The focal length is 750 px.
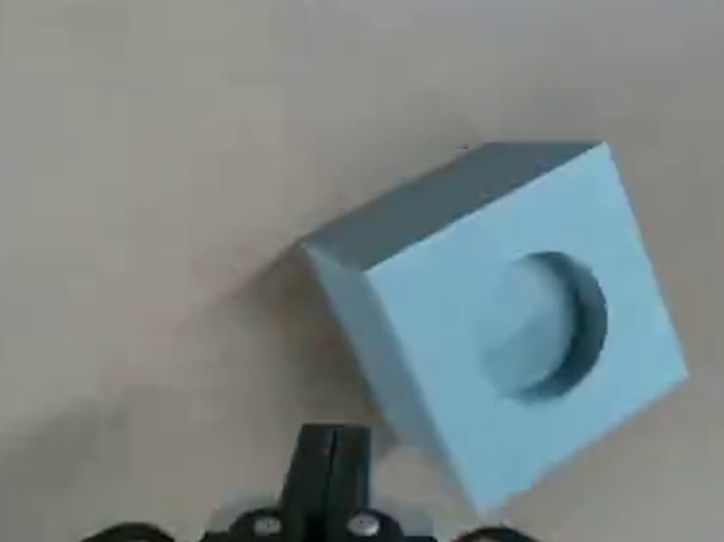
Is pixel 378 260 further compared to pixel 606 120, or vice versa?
pixel 606 120

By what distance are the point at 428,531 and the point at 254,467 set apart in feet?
0.28

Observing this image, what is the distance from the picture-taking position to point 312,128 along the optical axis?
0.967ft

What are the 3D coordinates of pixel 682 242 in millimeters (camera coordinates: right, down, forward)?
(153, -14, 355)

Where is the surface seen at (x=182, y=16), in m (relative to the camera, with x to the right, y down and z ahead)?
(-0.066, -0.094, 0.273)

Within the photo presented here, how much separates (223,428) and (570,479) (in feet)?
0.55

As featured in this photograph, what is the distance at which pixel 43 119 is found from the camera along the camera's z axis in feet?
0.87

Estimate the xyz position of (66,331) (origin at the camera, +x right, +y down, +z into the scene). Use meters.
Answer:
(-0.110, 0.022, 0.283)

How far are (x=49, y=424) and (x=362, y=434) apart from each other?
0.18 meters

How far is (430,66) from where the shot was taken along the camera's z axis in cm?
30.4

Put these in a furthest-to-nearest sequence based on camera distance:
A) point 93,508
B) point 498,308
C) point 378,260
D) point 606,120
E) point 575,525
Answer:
point 575,525, point 606,120, point 93,508, point 498,308, point 378,260

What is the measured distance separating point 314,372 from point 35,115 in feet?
0.48

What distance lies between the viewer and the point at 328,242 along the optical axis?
278 mm

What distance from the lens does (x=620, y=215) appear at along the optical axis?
0.832ft

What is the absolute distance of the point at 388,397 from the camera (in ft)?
0.93

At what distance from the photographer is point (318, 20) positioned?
287 mm

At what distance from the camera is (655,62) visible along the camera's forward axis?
0.33 metres

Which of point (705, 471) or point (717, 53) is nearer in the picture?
point (717, 53)

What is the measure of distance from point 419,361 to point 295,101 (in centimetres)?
11.6

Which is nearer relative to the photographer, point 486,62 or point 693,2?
point 486,62

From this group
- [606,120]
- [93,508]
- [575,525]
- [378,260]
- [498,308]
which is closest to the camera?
[378,260]

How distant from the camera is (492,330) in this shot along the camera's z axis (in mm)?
255

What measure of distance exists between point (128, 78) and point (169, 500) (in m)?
0.17
